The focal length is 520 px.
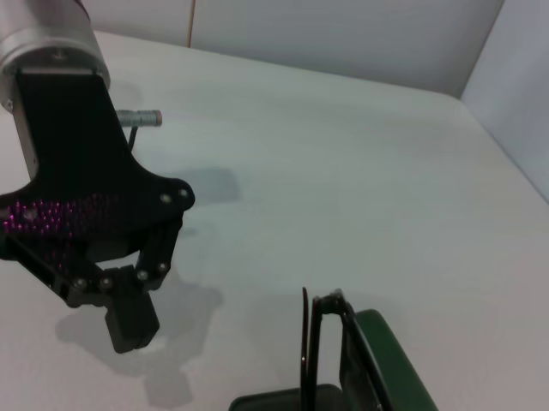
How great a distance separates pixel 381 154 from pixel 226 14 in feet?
0.883

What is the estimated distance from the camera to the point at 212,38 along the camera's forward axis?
26.29 inches

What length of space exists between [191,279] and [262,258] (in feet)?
0.194

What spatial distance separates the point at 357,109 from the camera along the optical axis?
64.0cm

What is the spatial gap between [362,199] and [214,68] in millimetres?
270

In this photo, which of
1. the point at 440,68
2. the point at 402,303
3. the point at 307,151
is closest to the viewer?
the point at 402,303

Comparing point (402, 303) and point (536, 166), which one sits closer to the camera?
point (402, 303)

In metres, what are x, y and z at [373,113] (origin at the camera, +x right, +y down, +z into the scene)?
(0.115, -0.116, 0.643)

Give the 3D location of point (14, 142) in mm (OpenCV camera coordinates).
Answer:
(-216, -53, 427)

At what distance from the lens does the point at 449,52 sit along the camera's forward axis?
2.368 ft

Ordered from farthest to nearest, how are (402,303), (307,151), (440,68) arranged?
1. (440,68)
2. (307,151)
3. (402,303)

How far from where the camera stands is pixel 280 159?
0.506 m

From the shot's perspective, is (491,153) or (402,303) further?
(491,153)

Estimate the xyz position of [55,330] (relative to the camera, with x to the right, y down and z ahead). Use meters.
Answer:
(-0.130, 0.072, 0.303)

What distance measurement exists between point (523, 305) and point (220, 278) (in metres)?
0.242

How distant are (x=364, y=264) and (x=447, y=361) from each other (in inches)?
3.73

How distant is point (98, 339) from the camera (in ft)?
0.997

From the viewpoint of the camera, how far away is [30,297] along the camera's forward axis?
1.036 ft

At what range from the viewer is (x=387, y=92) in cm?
71.0

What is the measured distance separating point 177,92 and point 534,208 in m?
0.397

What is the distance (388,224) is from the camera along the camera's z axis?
1.507ft

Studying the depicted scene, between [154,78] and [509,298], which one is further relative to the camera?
[154,78]

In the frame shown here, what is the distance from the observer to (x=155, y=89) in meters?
0.555
